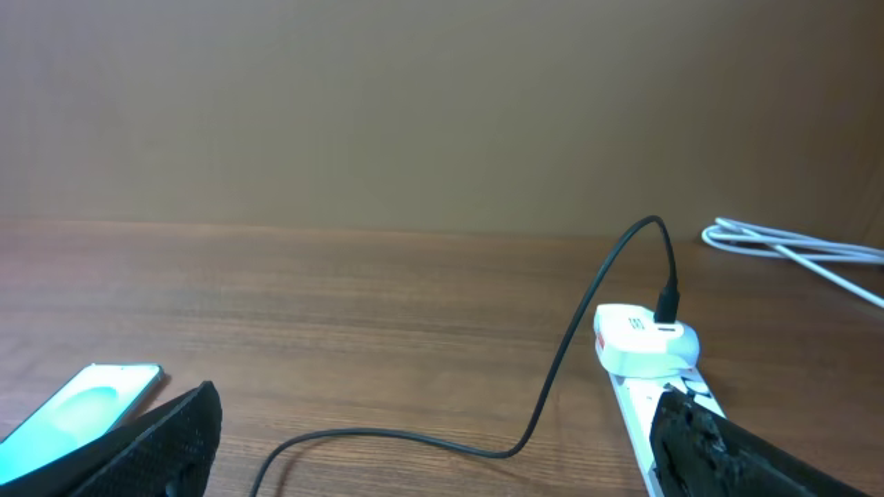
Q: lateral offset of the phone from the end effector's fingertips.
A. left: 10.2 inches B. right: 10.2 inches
A
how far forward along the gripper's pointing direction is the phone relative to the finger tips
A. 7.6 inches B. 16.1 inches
A
